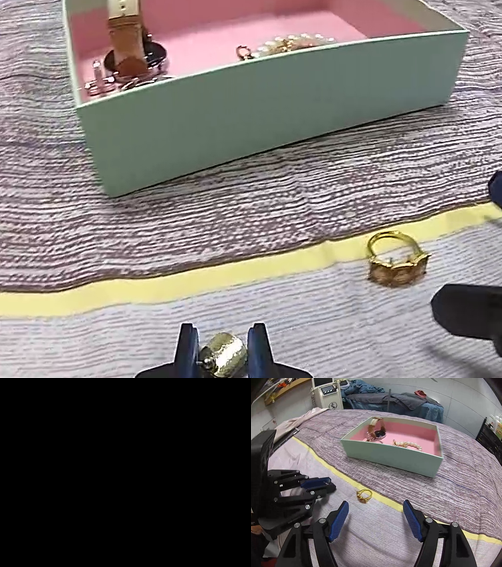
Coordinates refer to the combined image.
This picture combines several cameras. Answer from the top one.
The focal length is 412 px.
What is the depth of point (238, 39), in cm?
25.9
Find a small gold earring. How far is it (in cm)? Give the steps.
Location: (225, 357)
Endpoints: (208, 341), (241, 374)
Span in the image = sqrt((241 - 208)^2 + (374 - 341)^2) = 47 px
Physical span ≈ 1.4 cm
Depth = focal length * physical span / span in the image = 412 * 1.4 / 47 = 12.3 cm
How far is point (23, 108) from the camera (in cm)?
21.1
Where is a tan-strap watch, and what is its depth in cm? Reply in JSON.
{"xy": [126, 28], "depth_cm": 19.6}
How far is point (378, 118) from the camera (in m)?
0.199
